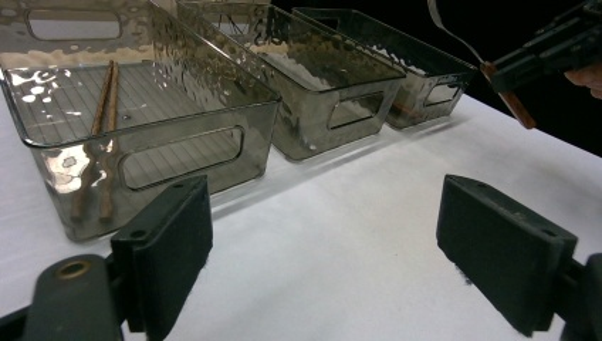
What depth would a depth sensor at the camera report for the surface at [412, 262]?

23.7 centimeters

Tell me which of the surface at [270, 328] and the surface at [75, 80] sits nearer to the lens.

The surface at [270, 328]

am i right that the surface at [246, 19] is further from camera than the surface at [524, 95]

No

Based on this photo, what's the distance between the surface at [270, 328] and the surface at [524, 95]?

72.2 centimeters

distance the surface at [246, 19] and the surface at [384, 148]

28.9 centimeters

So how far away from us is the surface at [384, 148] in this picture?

36.2 centimeters

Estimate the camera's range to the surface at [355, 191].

29.0 centimeters

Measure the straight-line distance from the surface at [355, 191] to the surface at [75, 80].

31.7 centimeters

